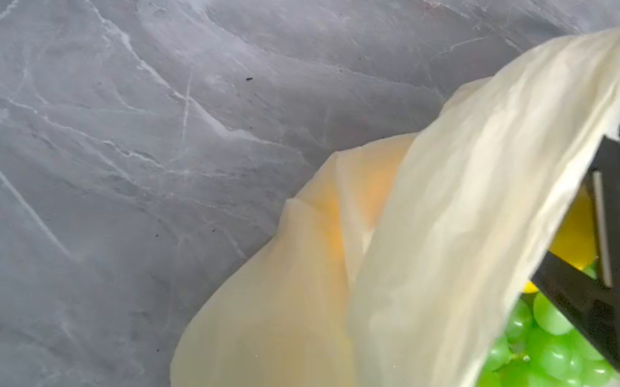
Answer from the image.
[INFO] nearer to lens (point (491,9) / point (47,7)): Point (47,7)
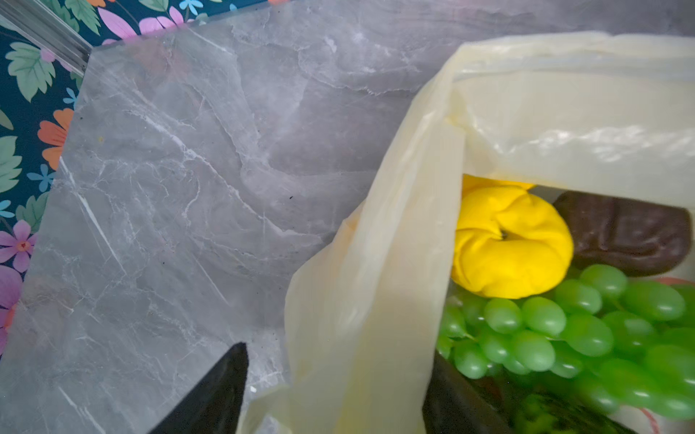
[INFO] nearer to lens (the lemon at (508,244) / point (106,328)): The lemon at (508,244)
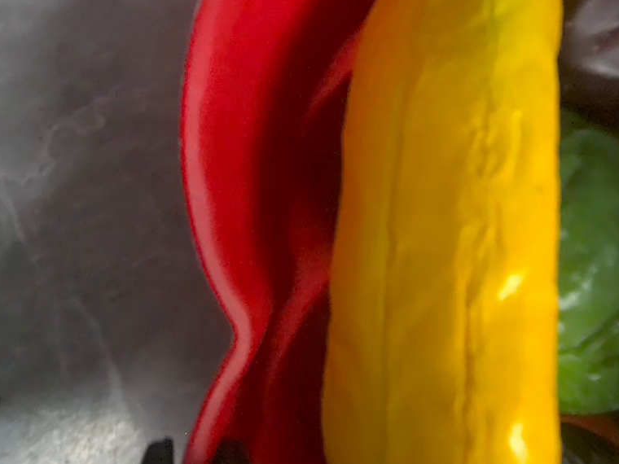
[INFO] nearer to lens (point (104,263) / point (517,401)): Point (517,401)
